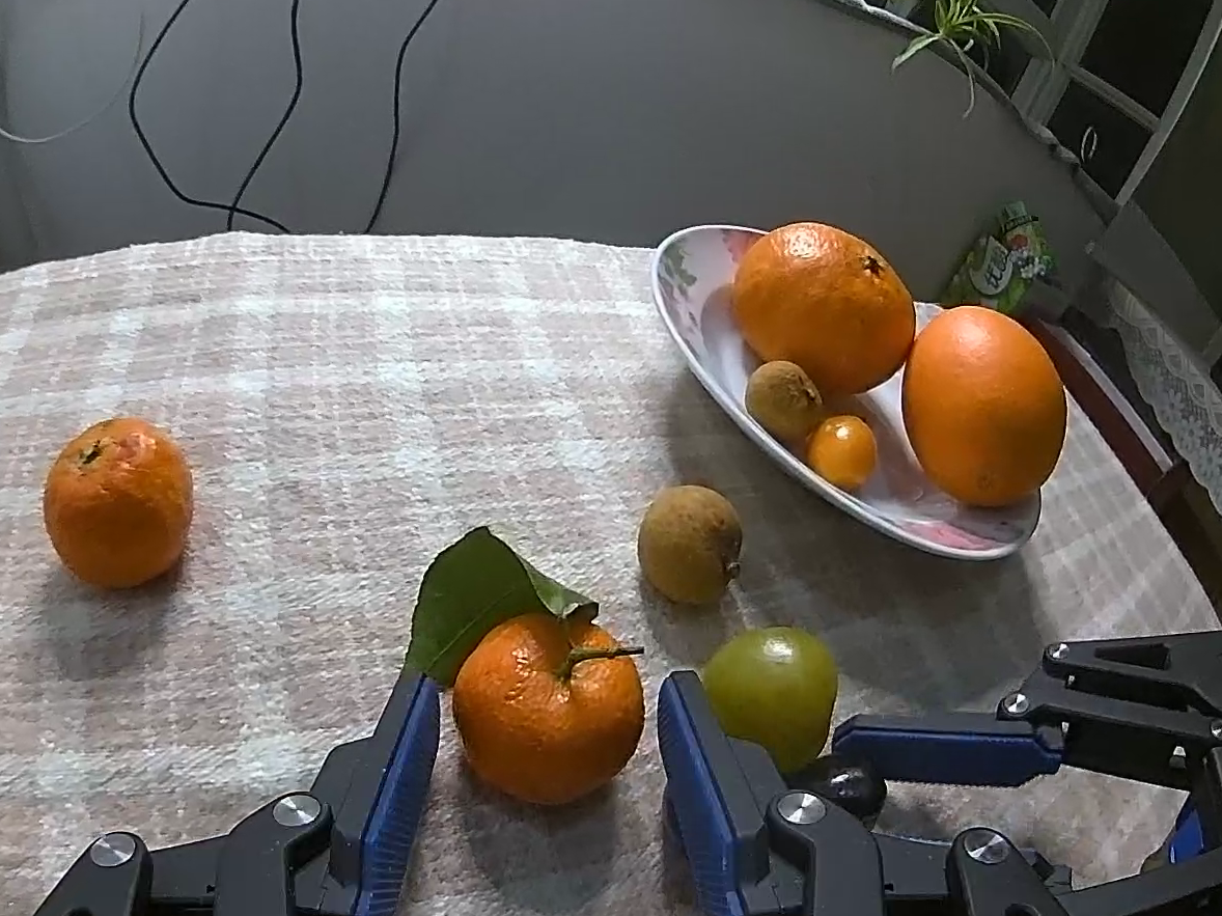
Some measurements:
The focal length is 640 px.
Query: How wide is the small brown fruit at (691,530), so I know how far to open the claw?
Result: 2.6 centimetres
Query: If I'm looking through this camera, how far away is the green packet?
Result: 68.6 centimetres
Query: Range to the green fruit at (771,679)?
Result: 12.8 centimetres
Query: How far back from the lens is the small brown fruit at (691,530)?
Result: 15.4 centimetres
